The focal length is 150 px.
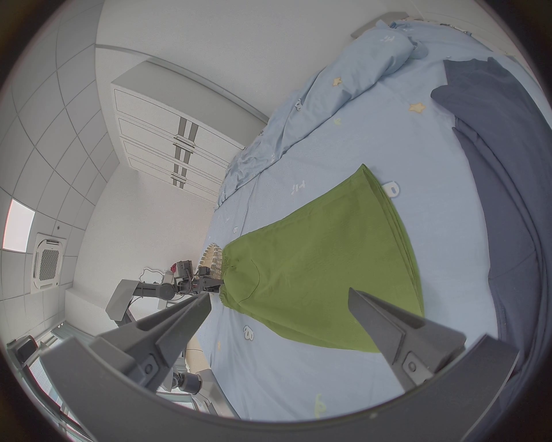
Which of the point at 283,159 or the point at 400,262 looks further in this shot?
the point at 283,159

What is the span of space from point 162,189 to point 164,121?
2.023 meters

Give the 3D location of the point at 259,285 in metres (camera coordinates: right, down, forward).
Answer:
(-0.038, 0.149, 0.336)

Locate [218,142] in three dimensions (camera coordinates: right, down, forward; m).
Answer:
(-0.529, -0.746, 1.250)

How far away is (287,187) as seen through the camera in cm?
45.1

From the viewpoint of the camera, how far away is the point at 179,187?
220.9 cm

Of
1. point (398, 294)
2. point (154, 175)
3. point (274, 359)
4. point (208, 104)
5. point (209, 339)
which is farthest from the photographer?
point (154, 175)

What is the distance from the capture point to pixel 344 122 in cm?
33.4

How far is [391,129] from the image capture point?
0.696ft

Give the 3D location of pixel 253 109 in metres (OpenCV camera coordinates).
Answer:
(-0.237, -1.198, 1.354)

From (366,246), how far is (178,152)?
6.342 ft

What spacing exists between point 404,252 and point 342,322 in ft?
0.408

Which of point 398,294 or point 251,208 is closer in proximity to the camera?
point 398,294

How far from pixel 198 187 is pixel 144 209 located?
5.331 feet

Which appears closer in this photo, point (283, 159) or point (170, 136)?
point (283, 159)

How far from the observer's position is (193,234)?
2972 millimetres

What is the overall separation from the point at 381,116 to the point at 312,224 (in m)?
0.285

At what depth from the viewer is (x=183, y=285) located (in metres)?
0.444

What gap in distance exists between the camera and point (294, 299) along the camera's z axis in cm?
25.0

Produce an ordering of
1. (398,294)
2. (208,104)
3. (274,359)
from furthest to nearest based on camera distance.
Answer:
(208,104) → (274,359) → (398,294)

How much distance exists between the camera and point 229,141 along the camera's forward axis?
1242 millimetres

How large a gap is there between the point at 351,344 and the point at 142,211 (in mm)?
3739

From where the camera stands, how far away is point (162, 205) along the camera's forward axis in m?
2.642
